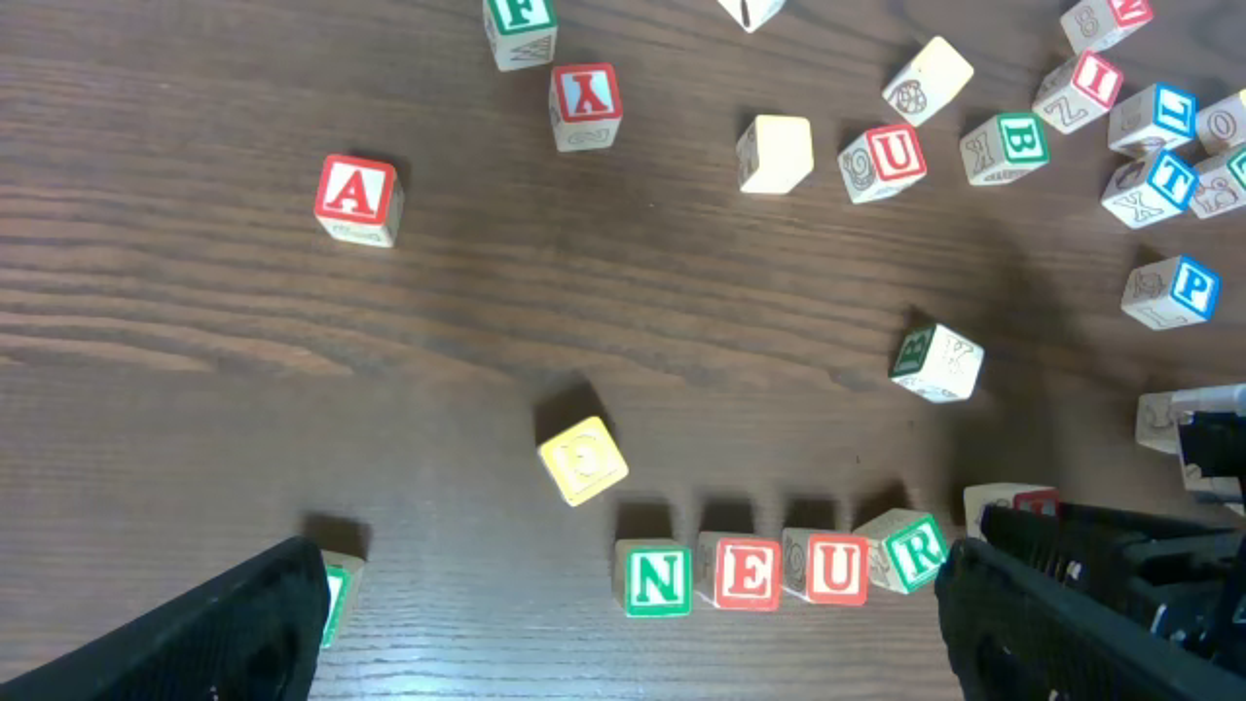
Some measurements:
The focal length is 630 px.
The real-world width of the block seen at (581, 456) is close to 0.03 meters.
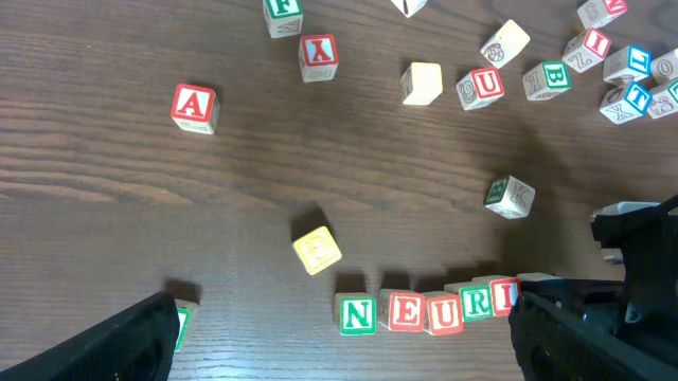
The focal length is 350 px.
The real-world width of the yellow-sided cube seen at (316, 248) is close to 0.03 meters.
